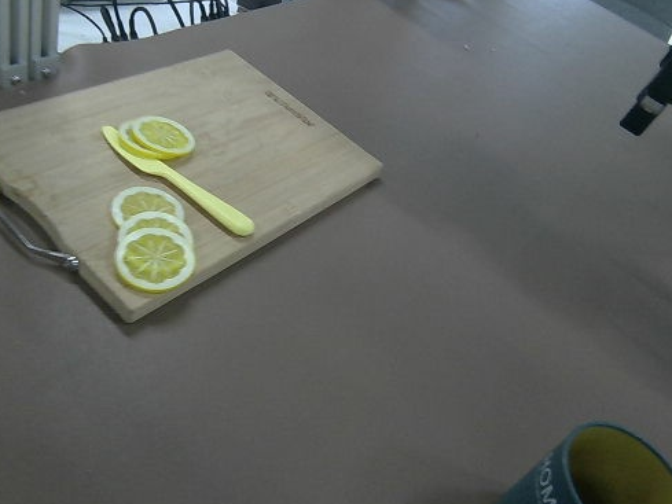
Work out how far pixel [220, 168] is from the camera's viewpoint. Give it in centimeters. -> about 58.1 cm
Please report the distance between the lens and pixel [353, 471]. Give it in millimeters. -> about 433 mm
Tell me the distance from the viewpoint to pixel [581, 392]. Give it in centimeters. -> about 55.8 cm
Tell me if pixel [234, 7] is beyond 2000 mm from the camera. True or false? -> false
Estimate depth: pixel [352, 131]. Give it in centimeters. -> about 72.8 cm
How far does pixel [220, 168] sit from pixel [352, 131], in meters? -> about 0.202 m
